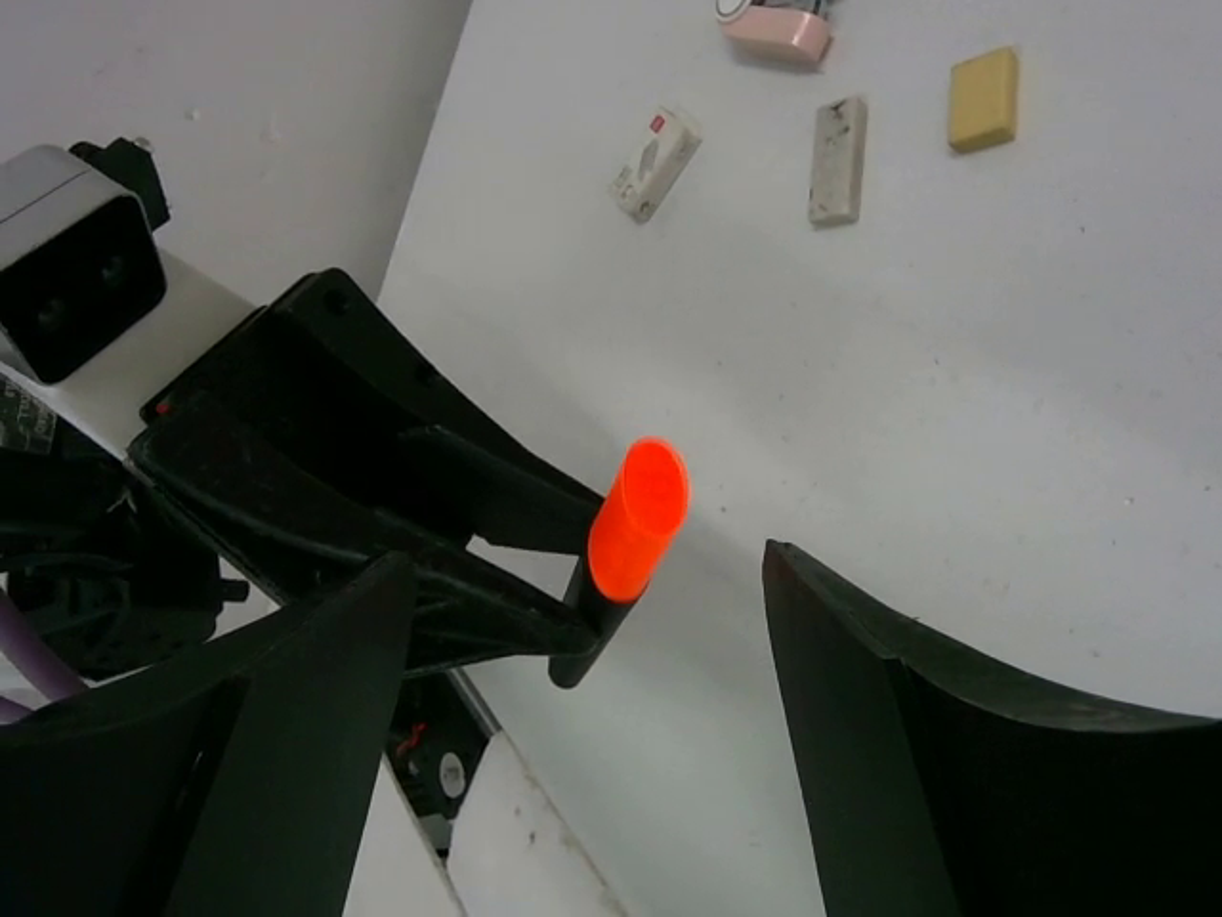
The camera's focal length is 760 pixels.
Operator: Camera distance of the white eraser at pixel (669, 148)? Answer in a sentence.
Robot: The camera is 409 millimetres from the white eraser at pixel (669, 148).
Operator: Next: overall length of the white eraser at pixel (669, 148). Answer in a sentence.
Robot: That's around 60 millimetres.
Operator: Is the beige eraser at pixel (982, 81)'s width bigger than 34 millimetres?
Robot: No.
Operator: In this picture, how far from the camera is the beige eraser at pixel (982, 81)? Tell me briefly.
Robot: Somewhere near 287 millimetres.
